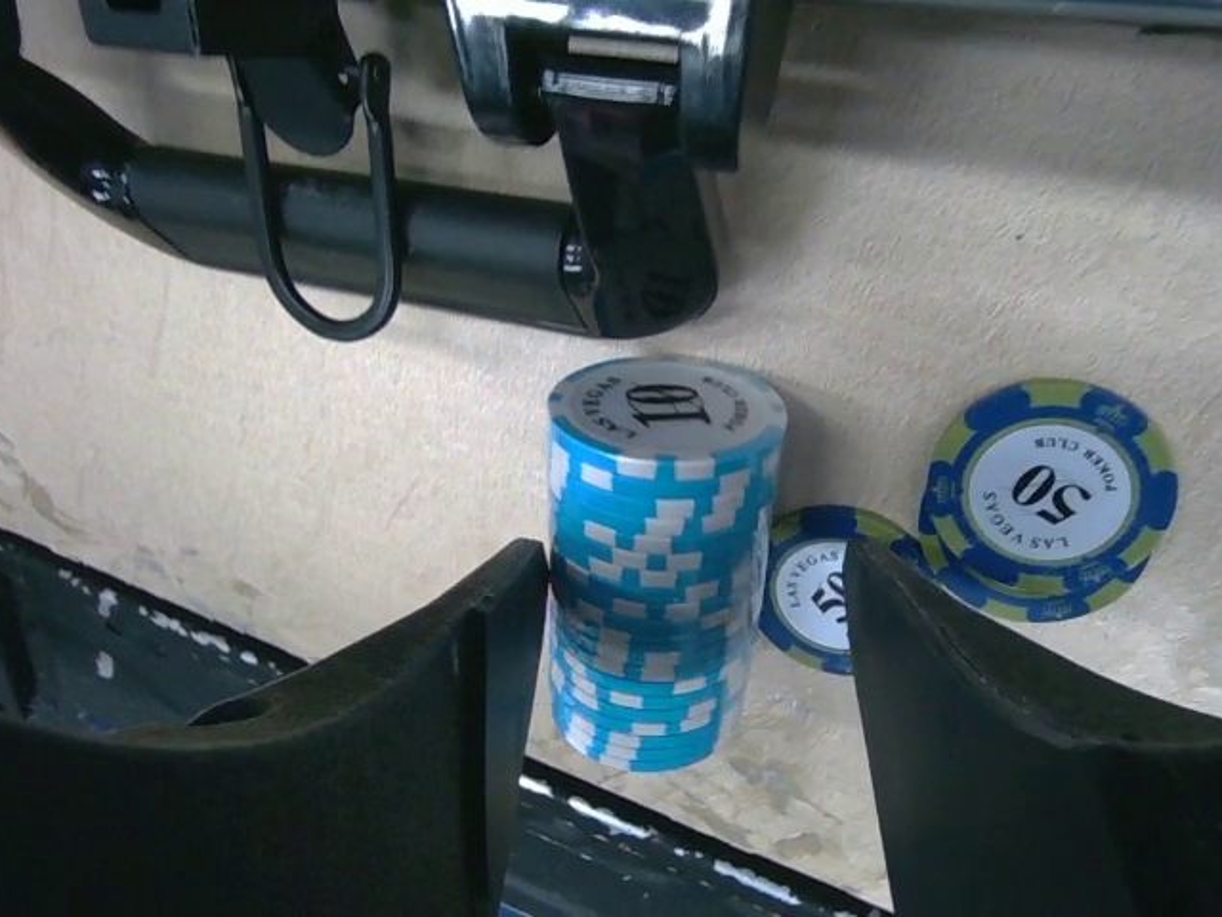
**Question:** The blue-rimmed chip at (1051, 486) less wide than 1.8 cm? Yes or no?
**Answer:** no

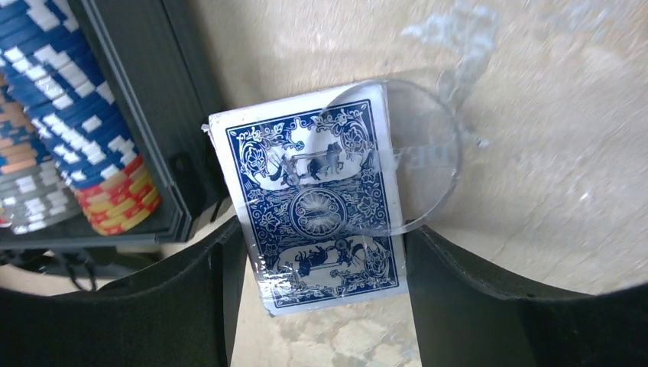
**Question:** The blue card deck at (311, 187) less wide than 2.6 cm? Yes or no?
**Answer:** no

